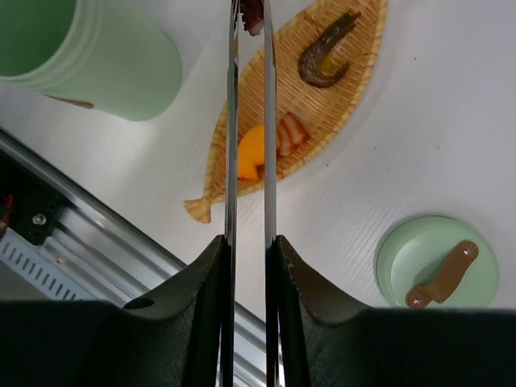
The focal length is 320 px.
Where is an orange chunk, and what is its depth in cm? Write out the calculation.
Pixel: (250, 153)
Edges: (251, 129), (251, 180)
Size in pixels = 180 - 129 = 51 px
Real size ~ 4.9 cm
Depth = focal length * real size / size in pixels = 320 * 4.9 / 51 = 30.7 cm
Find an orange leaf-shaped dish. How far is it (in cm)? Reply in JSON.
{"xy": [355, 89], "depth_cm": 28.8}
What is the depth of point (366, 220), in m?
0.322
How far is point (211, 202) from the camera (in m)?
0.295
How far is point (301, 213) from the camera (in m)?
0.332
